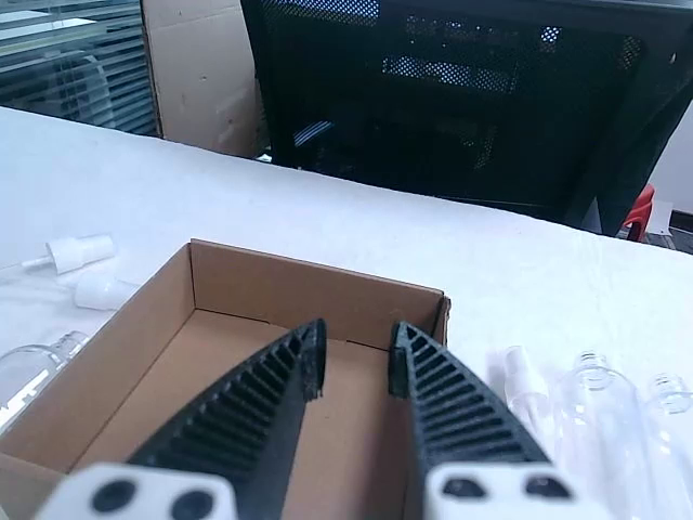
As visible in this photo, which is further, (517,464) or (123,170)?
(123,170)

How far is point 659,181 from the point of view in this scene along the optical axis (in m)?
2.149

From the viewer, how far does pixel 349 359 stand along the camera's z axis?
328mm

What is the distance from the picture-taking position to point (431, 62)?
0.605 meters

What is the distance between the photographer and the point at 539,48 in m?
0.573

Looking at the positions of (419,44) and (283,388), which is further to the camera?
(419,44)

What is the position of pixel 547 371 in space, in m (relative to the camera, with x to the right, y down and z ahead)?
(0.132, 0.077, 0.339)

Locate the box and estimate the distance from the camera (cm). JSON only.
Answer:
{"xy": [234, 287], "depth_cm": 31.7}

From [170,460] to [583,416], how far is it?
0.951 ft

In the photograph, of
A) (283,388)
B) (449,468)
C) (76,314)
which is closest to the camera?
(449,468)

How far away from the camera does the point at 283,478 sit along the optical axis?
106mm

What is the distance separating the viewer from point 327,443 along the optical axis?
10.87 inches

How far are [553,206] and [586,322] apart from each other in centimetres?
35.3

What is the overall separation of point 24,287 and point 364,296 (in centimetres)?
22.7

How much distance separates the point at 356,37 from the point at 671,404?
504 mm

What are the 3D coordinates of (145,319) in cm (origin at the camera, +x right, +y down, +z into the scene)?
(-11.8, 3.3, 27.3)

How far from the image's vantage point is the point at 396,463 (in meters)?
0.273

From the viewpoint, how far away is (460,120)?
648 millimetres
